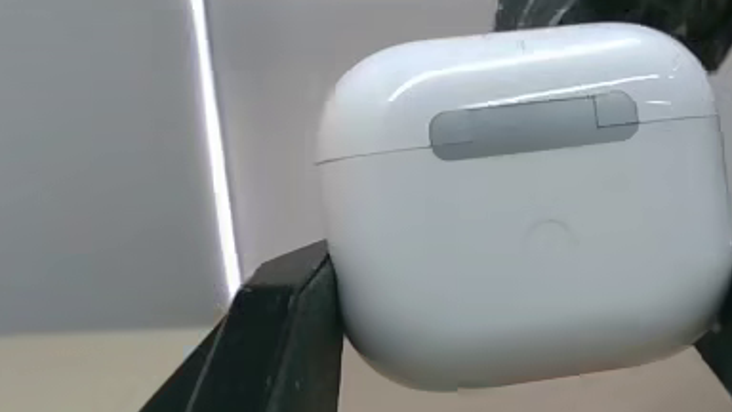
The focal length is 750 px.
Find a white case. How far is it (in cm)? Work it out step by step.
Location: (527, 193)
Opposite edges: (329, 230), (724, 180)
Size in the image = sqrt((724 - 329)^2 + (230 - 180)^2) = 398 px
Actual size: about 4.8 cm
Depth = focal length * actual size / size in the image = 750 * 4.8 / 398 = 9.0 cm
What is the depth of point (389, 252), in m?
0.09
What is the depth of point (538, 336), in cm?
8.8
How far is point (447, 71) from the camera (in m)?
0.09
